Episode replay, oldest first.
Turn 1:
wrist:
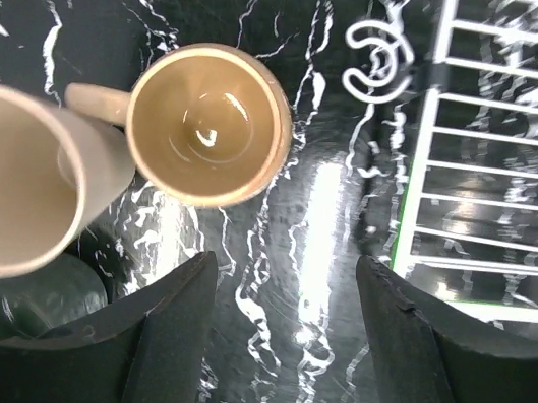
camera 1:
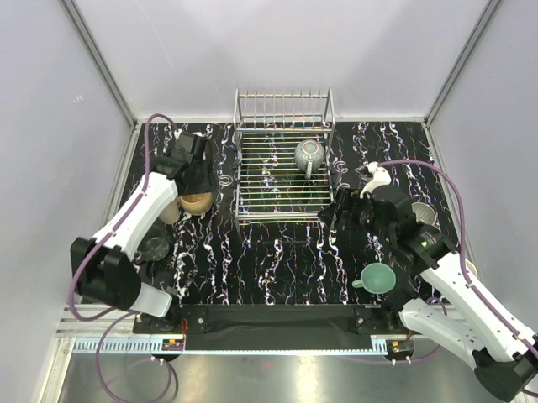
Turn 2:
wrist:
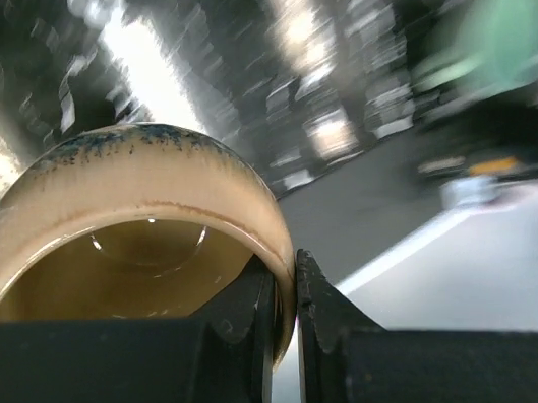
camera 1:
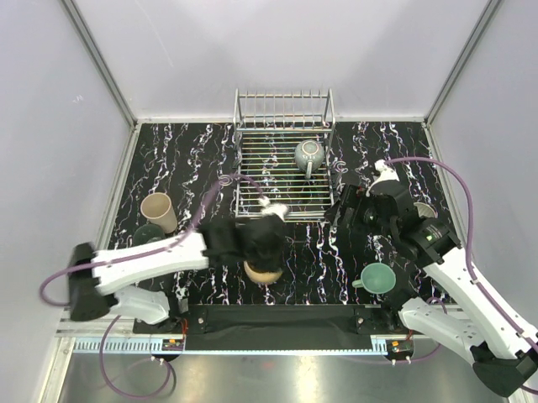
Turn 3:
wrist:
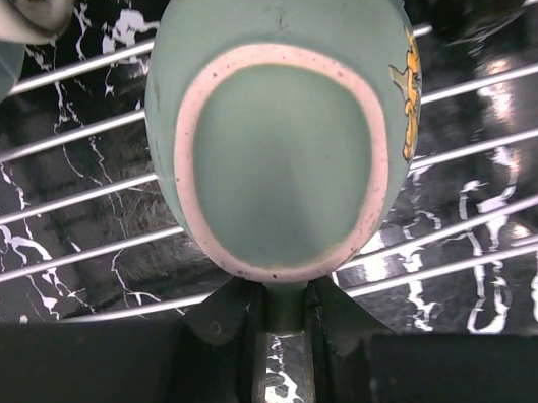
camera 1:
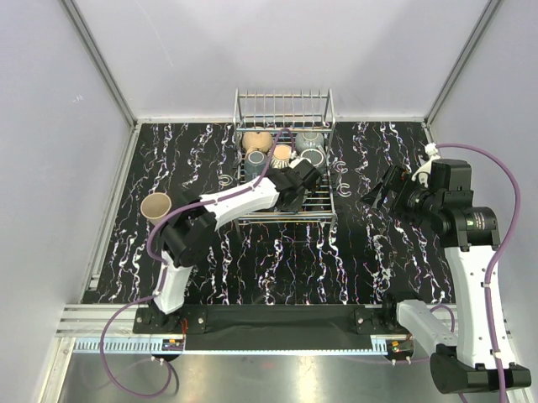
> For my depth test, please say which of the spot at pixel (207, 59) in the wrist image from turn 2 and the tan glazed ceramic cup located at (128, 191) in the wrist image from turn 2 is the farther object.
the spot at pixel (207, 59) in the wrist image from turn 2
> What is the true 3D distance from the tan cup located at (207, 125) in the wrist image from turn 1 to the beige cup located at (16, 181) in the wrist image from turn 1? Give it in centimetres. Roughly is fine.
approx. 13 cm
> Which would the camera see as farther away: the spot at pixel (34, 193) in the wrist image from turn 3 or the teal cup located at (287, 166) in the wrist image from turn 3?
the spot at pixel (34, 193) in the wrist image from turn 3
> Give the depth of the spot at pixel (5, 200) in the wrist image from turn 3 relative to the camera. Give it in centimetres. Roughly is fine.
approx. 22 cm
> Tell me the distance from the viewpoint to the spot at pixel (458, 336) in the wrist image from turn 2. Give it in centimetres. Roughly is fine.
approx. 3 cm
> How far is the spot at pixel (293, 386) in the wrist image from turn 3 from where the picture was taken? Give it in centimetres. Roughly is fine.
approx. 24 cm
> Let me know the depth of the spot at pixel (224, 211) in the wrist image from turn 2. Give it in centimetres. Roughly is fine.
approx. 11 cm
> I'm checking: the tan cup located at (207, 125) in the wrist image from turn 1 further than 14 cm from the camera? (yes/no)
yes
